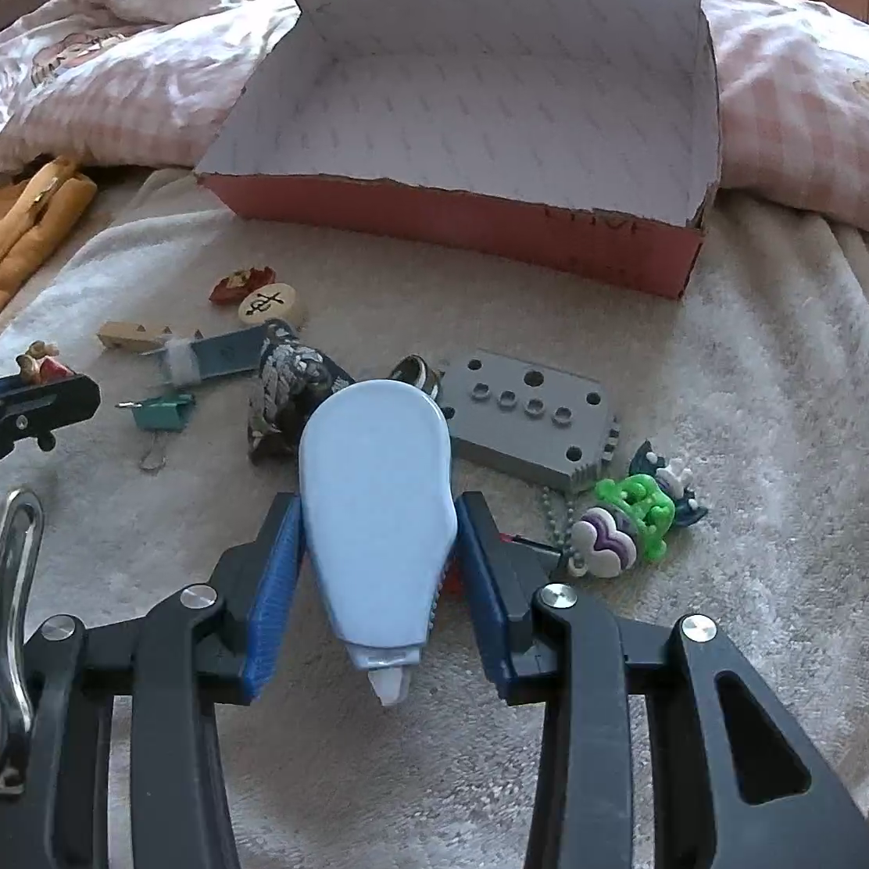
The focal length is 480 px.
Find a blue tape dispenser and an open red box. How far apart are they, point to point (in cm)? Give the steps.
Blue tape dispenser: pixel (373, 506), depth ≈ 11.2 cm
Open red box: pixel (459, 224), depth ≈ 20.9 cm
Gap in the image plane ≈ 10.8 cm
Depth gap = 20.9 - 11.2 = 9.7 cm
Total distance = sqrt(gap in the image plane^2 + depth gap^2) = sqrt(10.8^2 + 9.7^2) = 14.5 cm
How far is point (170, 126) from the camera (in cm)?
36.1
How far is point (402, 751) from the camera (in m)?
0.10
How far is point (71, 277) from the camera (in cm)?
32.2
